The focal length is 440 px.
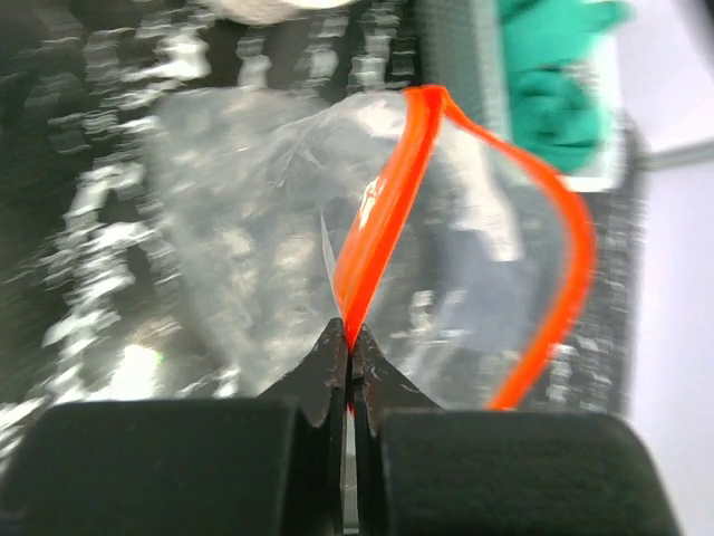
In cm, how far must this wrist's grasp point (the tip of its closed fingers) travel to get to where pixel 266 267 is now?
21.7

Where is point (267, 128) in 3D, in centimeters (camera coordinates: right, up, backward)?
(-7.6, 11.8, -35.9)

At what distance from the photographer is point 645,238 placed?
882 mm

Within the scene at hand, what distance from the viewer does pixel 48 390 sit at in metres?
0.26

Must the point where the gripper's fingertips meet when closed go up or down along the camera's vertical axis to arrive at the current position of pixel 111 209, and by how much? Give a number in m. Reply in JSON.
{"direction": "up", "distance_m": 0.061}

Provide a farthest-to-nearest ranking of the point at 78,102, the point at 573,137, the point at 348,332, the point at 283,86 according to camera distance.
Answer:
1. the point at 573,137
2. the point at 283,86
3. the point at 78,102
4. the point at 348,332

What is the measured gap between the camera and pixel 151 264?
0.979 ft

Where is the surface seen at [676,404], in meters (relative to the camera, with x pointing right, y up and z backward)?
(0.569, -0.237, -0.770)

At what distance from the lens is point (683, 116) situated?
0.83 meters

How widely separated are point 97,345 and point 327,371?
0.24m

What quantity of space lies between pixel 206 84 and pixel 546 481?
1.181 ft

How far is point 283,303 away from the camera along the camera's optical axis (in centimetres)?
36.0

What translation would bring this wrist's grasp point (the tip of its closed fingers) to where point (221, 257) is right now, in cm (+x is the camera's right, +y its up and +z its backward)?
(-10.2, 3.0, -18.0)

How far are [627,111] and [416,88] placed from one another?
61.6 cm

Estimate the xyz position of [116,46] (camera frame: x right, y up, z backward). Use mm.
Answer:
(-164, 153, -291)

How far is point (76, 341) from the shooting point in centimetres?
26.9

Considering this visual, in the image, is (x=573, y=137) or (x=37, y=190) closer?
(x=37, y=190)

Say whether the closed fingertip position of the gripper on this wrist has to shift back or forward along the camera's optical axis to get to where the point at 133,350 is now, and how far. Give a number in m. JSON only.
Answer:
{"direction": "forward", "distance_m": 0.140}

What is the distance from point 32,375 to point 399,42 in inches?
17.29

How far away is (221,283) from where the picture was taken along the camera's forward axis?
12.94 inches

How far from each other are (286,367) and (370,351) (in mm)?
256

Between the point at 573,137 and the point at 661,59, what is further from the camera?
the point at 661,59

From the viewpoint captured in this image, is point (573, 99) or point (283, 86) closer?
point (283, 86)

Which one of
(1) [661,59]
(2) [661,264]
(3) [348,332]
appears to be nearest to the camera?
(3) [348,332]

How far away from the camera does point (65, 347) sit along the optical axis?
26.5 centimetres

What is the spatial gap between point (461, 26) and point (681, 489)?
82.0cm

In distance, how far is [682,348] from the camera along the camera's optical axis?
789 millimetres
